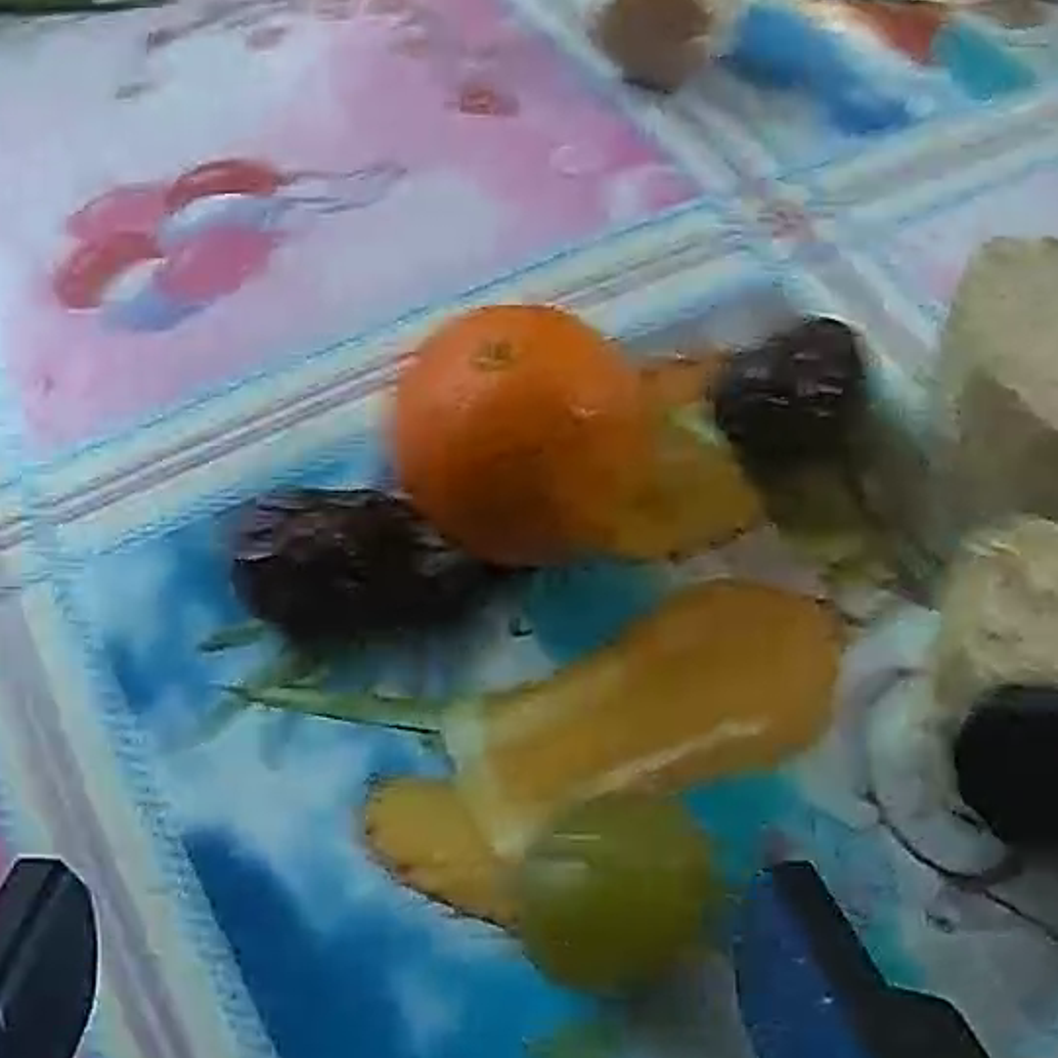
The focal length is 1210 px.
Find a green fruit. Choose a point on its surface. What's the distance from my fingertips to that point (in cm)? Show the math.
Where the fingertips would meet: at (413, 876), depth ≈ 13.1 cm
Green fruit: at (618, 886), depth ≈ 13.4 cm
Forward = object depth − fingertip depth = 13.4 − 13.1 = 0.3 cm
Right of the fingertips ≈ 2.4 cm
Down from the fingertips ≈ 0.2 cm
Straight-line distance = √(forward² + right² + down²) = √(0.3² + 2.4² + 0.2²) = 2.4 cm
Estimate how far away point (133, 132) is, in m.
0.227
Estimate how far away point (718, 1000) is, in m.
0.138
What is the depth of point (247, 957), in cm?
14.4
